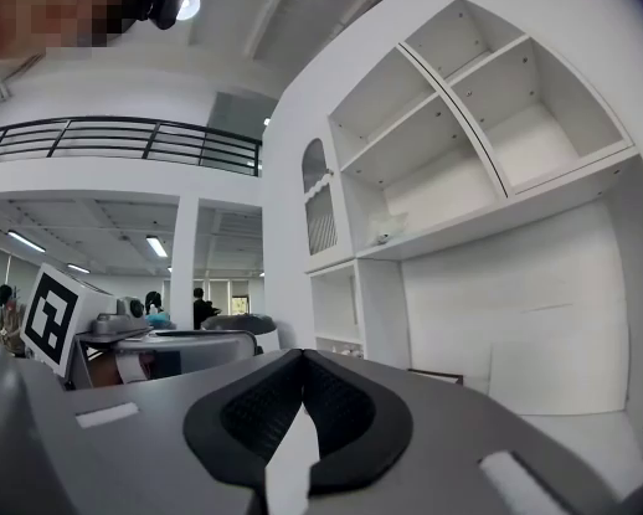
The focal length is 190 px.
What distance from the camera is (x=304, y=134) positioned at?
139.0cm

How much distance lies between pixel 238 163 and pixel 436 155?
2.73m

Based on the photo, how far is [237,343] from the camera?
0.13 m

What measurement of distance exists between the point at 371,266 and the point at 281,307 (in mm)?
1230

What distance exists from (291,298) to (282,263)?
34.6 centimetres

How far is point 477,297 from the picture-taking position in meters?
0.48

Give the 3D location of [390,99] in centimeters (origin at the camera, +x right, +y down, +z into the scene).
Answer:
(30.4, -66.0, 63.2)

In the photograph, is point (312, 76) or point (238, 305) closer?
point (312, 76)

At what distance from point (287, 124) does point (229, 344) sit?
2.22 m

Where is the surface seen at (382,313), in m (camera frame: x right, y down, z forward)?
(0.199, 0.180, 0.587)

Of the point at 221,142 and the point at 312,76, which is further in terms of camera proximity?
the point at 221,142

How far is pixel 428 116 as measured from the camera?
1.345 ft

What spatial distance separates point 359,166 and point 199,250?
13.270 ft

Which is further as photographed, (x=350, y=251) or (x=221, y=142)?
(x=221, y=142)

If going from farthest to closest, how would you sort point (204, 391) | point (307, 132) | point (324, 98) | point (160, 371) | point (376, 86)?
point (307, 132) → point (324, 98) → point (376, 86) → point (160, 371) → point (204, 391)

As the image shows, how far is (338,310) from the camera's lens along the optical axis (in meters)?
0.82

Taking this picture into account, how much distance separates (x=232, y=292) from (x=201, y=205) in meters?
3.60

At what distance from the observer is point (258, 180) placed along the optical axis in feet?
7.72

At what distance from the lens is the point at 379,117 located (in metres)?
0.72

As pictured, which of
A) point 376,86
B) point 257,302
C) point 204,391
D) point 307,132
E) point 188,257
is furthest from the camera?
point 257,302

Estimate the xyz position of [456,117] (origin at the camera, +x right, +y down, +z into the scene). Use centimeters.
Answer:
(31.6, -31.6, 32.1)

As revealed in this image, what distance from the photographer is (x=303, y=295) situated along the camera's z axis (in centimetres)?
130.8

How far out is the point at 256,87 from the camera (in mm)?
2653
